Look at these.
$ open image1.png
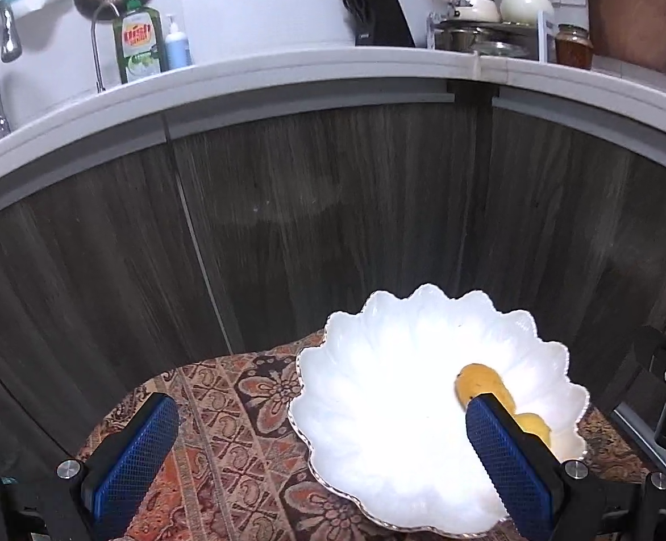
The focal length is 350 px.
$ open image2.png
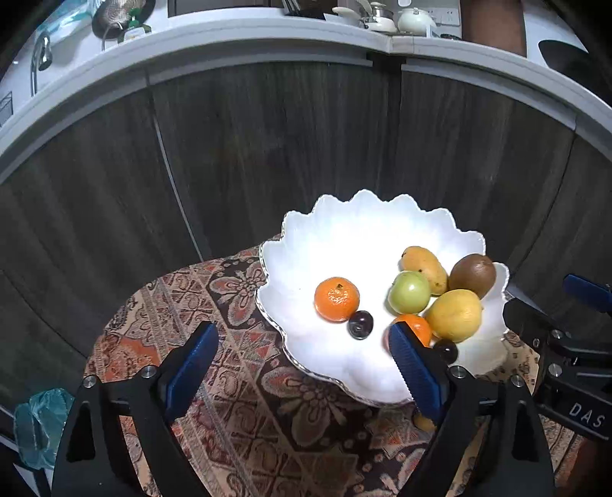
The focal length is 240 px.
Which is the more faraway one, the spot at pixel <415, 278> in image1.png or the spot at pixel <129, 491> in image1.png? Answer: the spot at pixel <415, 278> in image1.png
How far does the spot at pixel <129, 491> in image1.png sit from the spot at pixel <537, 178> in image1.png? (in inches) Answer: 20.4 inches
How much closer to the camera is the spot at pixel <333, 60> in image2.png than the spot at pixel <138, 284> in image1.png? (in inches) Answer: 4.0 inches
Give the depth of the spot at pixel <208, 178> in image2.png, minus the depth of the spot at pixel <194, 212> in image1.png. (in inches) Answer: -2.4 inches
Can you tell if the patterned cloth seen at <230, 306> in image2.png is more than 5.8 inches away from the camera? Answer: yes
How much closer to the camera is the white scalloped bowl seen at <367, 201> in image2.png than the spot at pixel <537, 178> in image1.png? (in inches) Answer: 3.7 inches
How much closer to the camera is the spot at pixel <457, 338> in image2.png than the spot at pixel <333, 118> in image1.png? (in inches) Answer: 8.6 inches
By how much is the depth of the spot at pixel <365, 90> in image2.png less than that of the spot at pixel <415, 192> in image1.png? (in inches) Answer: 5.8 inches
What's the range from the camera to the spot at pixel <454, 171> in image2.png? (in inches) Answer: 13.7 inches
